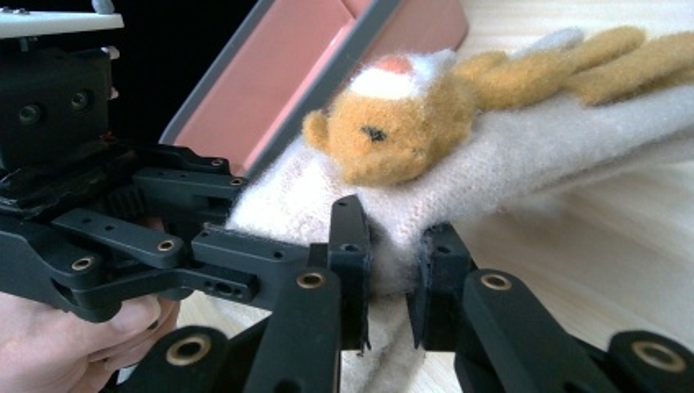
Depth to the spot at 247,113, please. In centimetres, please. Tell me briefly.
The spot at 247,113 appears at a camera distance of 38.7 cm.
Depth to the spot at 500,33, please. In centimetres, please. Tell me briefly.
The spot at 500,33 appears at a camera distance of 26.6 cm.
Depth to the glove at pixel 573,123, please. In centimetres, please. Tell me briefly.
The glove at pixel 573,123 appears at a camera distance of 9.7 cm.
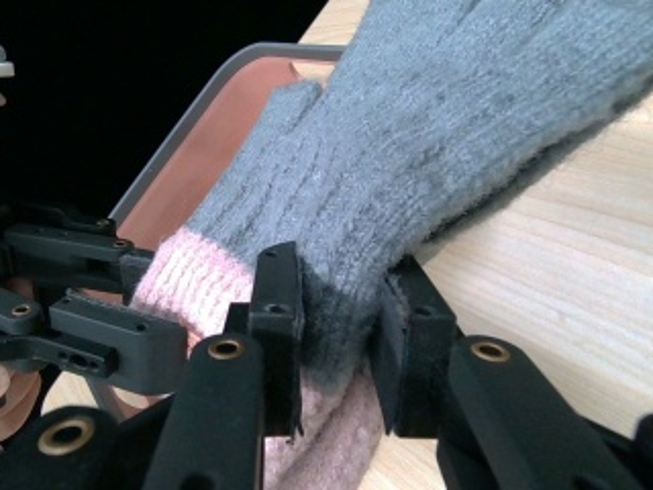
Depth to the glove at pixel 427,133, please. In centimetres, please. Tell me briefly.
The glove at pixel 427,133 appears at a camera distance of 9.5 cm.
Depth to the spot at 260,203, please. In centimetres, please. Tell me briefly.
The spot at 260,203 appears at a camera distance of 13.4 cm.
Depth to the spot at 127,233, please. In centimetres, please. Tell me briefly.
The spot at 127,233 appears at a camera distance of 35.7 cm.
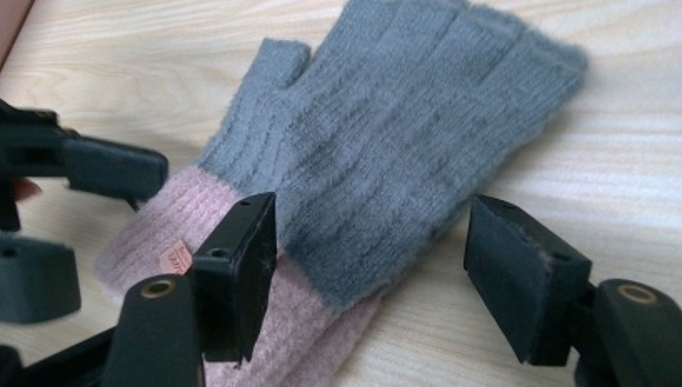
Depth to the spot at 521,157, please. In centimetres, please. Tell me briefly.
The spot at 521,157 appears at a camera distance of 11.9 cm.
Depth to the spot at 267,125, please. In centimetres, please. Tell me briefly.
The spot at 267,125 appears at a camera distance of 14.7 cm.
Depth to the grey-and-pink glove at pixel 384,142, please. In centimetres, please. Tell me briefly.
The grey-and-pink glove at pixel 384,142 appears at a camera distance of 12.9 cm.
